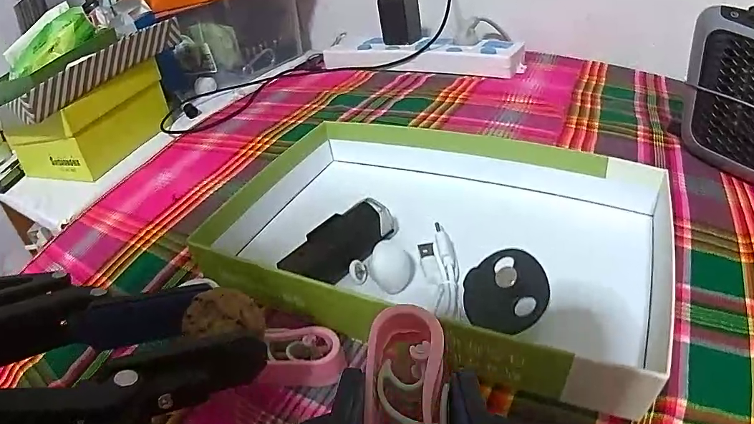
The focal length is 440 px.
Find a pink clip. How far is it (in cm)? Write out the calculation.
Pixel: (293, 372)
Edges: (301, 329), (301, 387)
Apparent size = 387 − 329 = 58 px
Physical size ≈ 2.6 cm
Distance from the camera = focal length × physical size ÷ apparent size = 440 × 2.6 ÷ 58 = 19.7 cm
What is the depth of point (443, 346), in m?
0.122
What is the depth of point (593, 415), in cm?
16.4
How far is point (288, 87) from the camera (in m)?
0.510
